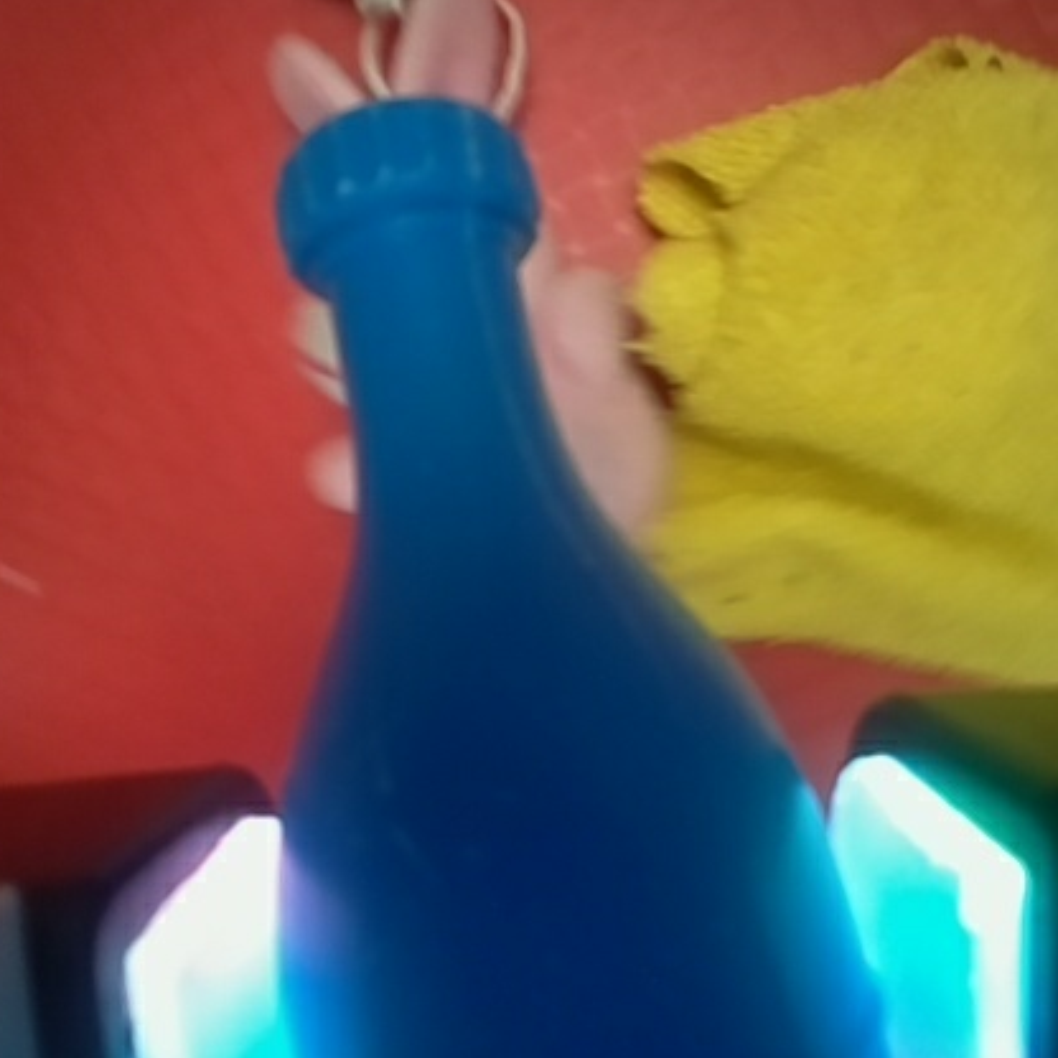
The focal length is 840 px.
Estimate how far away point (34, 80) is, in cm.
14.1
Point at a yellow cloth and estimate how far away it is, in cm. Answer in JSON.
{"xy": [927, 293], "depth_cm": 11.0}
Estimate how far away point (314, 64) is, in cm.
12.4
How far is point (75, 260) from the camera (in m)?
0.146
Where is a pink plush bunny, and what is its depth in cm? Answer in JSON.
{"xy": [604, 403], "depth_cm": 11.3}
